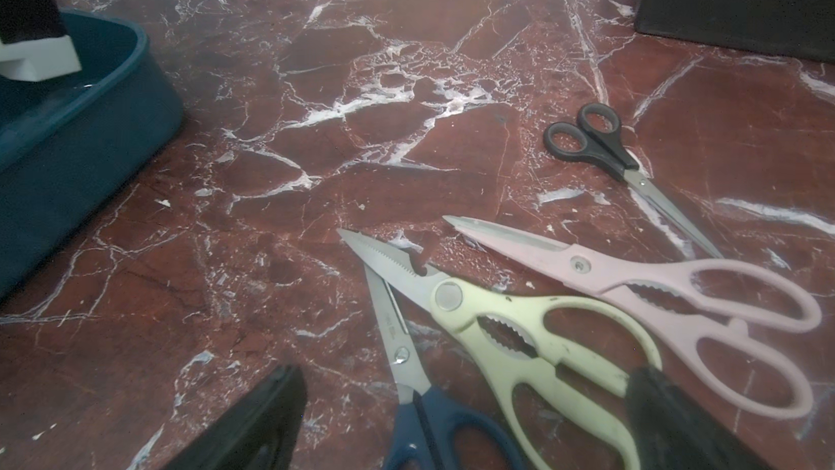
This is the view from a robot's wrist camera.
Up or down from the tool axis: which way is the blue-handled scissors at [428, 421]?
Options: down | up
down

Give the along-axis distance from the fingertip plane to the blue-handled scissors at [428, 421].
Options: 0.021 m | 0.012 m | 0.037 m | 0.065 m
0.037 m

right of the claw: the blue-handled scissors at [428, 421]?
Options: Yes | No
No

